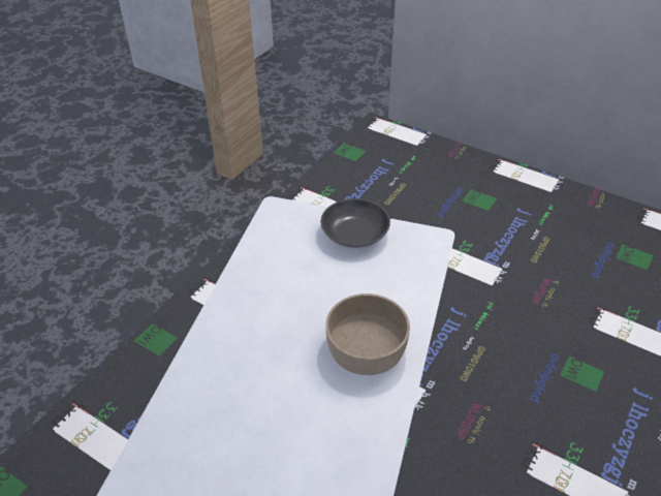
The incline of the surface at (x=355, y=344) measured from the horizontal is 0 deg.
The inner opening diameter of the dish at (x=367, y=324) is 8.7 centimeters.
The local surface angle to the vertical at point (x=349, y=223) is 88 deg.
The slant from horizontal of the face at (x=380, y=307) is 85 deg.
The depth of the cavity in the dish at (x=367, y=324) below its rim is 2.8 centimeters.
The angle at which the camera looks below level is 44 deg.
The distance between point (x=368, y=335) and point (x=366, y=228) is 18.3 centimeters.
